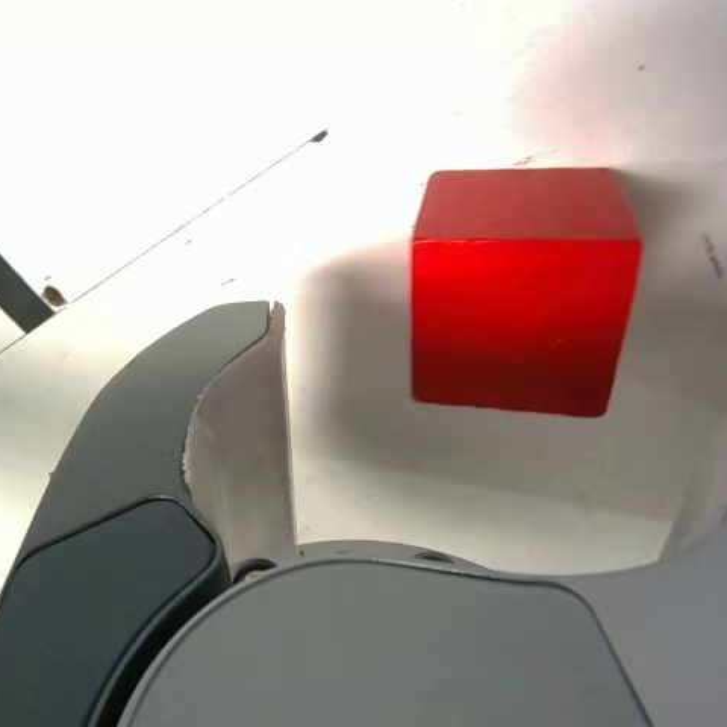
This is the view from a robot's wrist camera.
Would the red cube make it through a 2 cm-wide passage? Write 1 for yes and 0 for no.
0
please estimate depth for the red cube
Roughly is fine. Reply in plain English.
Depth: 10 cm.
